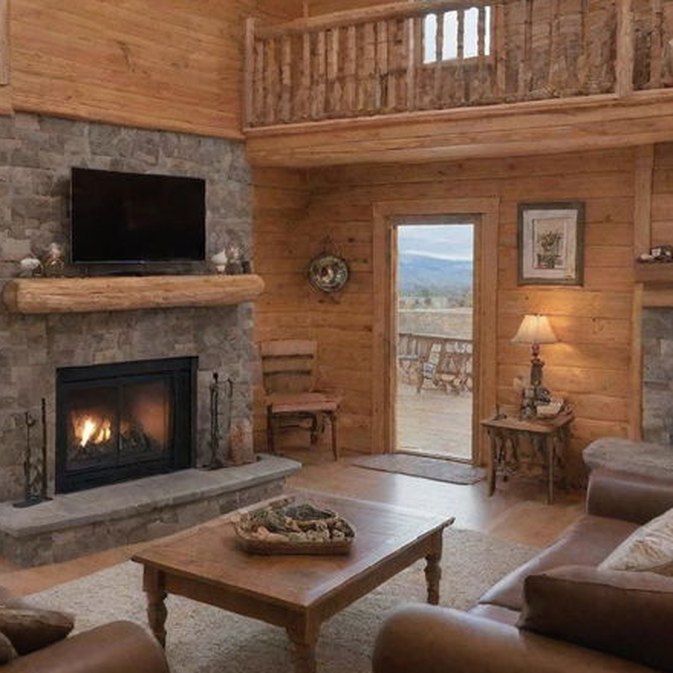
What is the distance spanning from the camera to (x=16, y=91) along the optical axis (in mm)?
5203

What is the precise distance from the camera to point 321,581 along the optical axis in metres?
3.34

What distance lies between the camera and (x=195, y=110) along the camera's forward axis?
20.7ft

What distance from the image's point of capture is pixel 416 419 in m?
8.94

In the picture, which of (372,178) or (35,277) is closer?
(35,277)

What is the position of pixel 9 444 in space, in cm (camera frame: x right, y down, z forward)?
(-194, 64, 529)

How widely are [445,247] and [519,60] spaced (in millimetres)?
2208

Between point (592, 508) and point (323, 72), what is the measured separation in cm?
368

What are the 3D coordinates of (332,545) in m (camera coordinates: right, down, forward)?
(-0.02, 0.83, 3.58)

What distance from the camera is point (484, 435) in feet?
23.8

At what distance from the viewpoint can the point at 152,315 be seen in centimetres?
607

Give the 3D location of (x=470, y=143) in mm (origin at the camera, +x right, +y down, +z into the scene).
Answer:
(859, -1244, 5836)

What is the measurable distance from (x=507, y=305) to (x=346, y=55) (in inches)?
87.4

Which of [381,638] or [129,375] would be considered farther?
[129,375]

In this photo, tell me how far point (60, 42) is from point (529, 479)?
4467 millimetres

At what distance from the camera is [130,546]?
17.3ft

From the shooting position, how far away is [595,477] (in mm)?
4176

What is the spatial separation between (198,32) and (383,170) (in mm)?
1943

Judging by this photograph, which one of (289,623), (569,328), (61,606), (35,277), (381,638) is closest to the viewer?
(381,638)

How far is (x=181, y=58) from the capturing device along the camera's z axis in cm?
623

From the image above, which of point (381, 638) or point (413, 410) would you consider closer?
point (381, 638)

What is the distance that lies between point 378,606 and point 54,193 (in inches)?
122

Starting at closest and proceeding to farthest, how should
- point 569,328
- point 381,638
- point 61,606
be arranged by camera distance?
point 381,638 < point 61,606 < point 569,328
